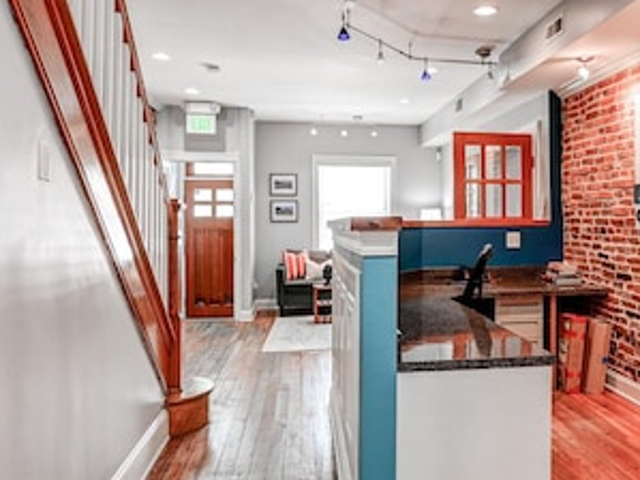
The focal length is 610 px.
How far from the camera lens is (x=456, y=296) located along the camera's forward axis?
400 centimetres

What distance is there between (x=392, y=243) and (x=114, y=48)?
1669 mm

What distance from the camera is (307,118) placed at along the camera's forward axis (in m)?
8.68

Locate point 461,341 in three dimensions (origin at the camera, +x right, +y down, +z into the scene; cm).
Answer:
(55, 39, 231)

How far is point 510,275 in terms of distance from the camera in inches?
187

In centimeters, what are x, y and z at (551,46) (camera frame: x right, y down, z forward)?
(151, -126, 379)

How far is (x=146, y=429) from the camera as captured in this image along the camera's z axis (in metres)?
3.33

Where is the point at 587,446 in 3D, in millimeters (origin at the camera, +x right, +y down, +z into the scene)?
(1441, 1118, 3073)

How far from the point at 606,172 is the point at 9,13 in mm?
3627

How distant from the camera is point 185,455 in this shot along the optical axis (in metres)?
3.44

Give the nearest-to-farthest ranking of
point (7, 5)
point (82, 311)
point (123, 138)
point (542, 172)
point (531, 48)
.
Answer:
point (7, 5)
point (82, 311)
point (123, 138)
point (531, 48)
point (542, 172)

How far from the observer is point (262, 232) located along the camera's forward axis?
8.91m

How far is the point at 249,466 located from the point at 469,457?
148 cm

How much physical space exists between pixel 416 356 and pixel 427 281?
2.66 meters

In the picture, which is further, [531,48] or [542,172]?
[542,172]

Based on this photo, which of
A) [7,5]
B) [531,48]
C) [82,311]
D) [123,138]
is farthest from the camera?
[531,48]

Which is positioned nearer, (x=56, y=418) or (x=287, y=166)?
(x=56, y=418)

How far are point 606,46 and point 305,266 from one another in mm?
5151

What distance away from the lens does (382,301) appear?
203cm

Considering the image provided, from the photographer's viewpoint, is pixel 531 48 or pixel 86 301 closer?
pixel 86 301

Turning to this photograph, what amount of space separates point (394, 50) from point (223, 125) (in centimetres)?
368

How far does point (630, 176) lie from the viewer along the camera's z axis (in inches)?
150

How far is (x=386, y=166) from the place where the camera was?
9065mm
